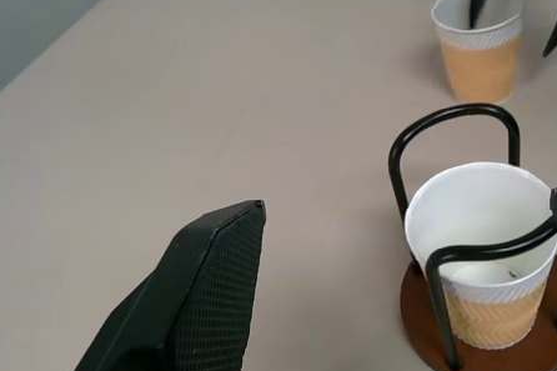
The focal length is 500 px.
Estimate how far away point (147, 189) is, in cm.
42.4
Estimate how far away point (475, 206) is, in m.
0.257
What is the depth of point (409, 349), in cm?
28.5
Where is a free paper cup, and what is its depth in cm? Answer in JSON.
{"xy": [478, 55], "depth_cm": 36.9}
